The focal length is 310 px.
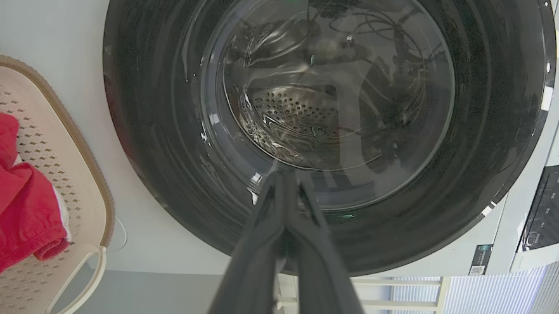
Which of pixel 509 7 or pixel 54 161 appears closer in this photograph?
pixel 509 7

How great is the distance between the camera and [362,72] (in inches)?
13.47

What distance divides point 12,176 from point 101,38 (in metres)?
0.168

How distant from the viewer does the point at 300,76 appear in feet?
1.186

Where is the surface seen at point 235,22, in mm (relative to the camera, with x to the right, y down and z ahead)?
(-46, -142, 316)

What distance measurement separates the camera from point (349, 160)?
1.313 feet

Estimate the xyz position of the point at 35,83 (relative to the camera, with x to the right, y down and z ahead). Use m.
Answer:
(-0.269, -0.080, 0.340)

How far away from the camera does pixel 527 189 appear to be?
14.67 inches

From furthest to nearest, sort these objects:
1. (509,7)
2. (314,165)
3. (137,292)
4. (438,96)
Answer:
(137,292) → (314,165) → (438,96) → (509,7)

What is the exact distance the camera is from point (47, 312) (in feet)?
1.215

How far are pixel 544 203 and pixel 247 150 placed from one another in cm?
39.3

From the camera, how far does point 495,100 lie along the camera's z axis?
289 millimetres

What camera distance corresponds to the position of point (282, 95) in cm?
37.7

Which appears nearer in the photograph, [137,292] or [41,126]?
[41,126]

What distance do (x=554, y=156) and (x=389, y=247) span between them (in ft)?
0.736

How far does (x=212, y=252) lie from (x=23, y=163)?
0.884 feet

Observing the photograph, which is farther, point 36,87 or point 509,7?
point 36,87

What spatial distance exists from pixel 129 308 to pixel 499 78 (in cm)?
78.7

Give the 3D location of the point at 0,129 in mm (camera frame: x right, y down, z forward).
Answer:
(-310, -30, 347)

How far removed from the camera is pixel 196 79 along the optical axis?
1.121ft

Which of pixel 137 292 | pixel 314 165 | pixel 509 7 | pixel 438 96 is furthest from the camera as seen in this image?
pixel 137 292

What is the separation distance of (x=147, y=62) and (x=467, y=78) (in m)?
0.322

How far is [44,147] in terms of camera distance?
399 millimetres
